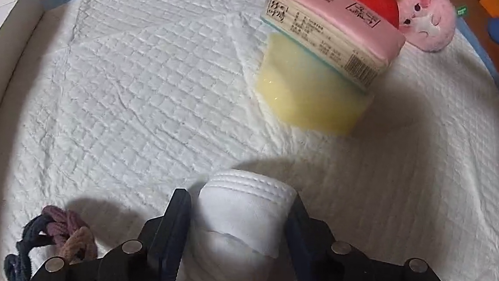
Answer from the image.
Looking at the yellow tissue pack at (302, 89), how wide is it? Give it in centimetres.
3.8cm.
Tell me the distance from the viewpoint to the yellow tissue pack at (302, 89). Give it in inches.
5.0in.
